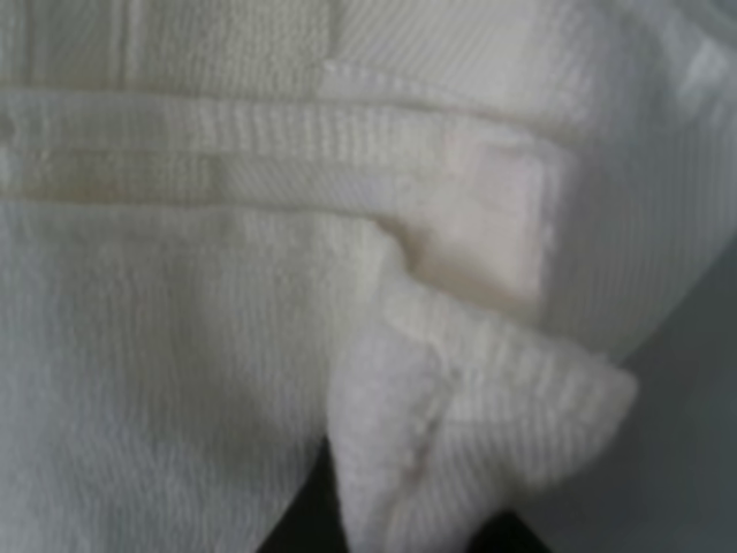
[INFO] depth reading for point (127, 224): 4.5 inches
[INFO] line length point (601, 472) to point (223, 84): 3.6 inches
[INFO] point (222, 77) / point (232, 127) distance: 0.3 inches
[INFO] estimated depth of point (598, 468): 4.8 inches
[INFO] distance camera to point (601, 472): 4.8 inches
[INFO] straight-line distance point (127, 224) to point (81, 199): 0.3 inches
